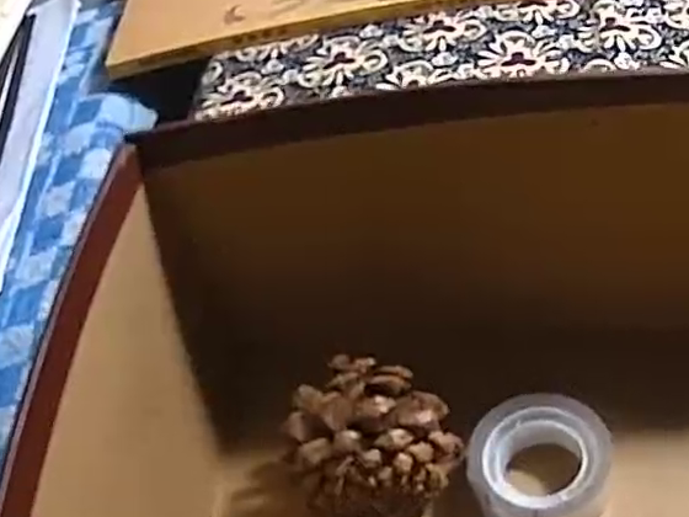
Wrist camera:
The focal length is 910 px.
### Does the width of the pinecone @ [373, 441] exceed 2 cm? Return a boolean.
true

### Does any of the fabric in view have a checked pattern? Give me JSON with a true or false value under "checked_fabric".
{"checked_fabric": true}

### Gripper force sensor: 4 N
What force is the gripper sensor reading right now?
The gripper force sensor reads 4 N.

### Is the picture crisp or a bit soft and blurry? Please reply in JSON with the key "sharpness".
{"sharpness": "a bit soft and blurry"}

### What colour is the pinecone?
The pinecone is brown.

